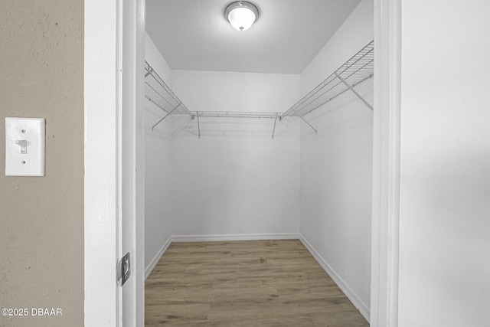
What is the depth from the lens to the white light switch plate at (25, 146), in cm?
38.7
